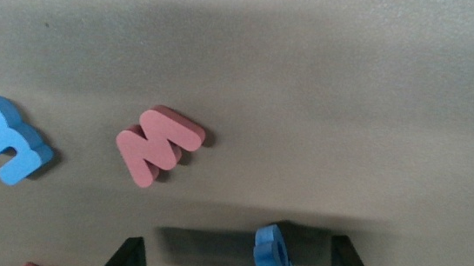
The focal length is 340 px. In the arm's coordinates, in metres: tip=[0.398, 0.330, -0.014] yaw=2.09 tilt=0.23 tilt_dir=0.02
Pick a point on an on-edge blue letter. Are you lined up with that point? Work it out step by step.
On-edge blue letter: pixel (275, 263)
Spot straight below the gripper: (238, 242)
Offset right in the picture ≈ 0.020 m
Offset up in the picture ≈ 0.014 m (measured parallel to the ground, though from here the point appears below the landing spot)
Picture right, in the arm's axes = (cos(yaw), sin(yaw)) = (cos(2.09), sin(2.09)) = (-0.496, 0.868)
Picture up, in the arm's axes = (-sin(yaw), cos(yaw)) = (-0.868, -0.496)
Move = offset right × picture right + offset up × picture up = 0.020 × (-0.496, 0.868) + 0.014 × (-0.868, -0.496) = (-0.022, 0.010) m
Target = tip + move = (0.398, 0.330) + (-0.022, 0.010) = (0.376, 0.340) m
Length of the move = √((-0.022)² + 0.010²) = 0.024 m
Lined up (within 0.02 m)? 0.024 ≥ 0.02, so no
